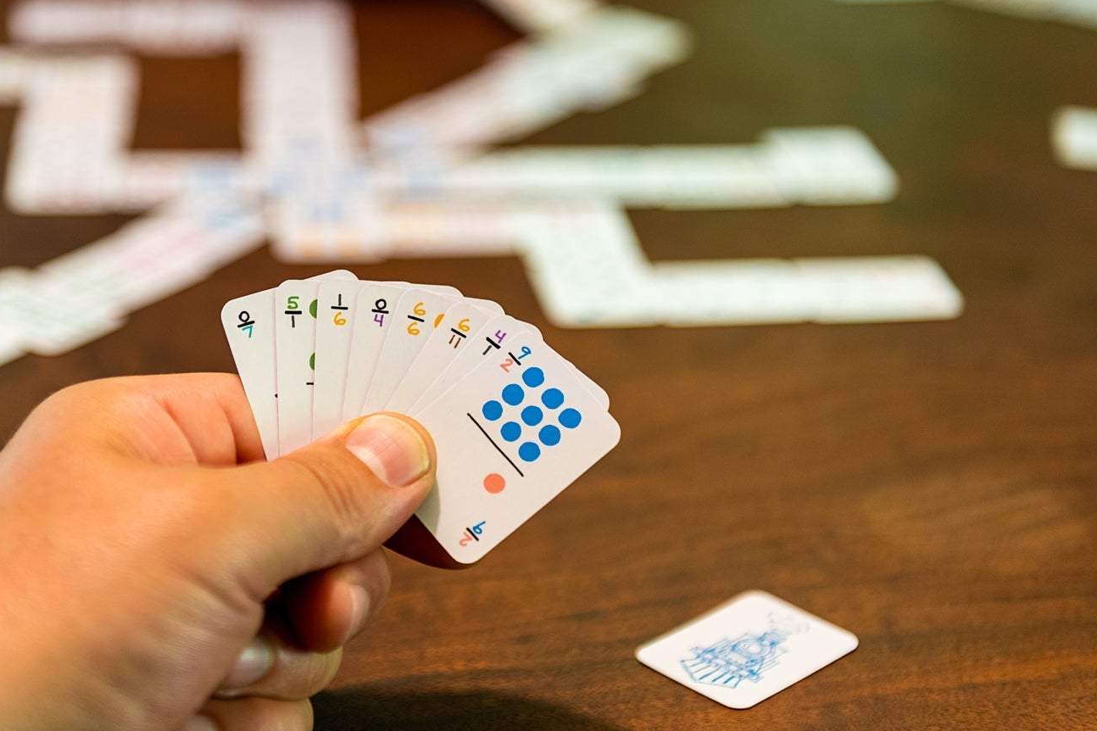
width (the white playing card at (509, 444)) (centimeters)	4.4
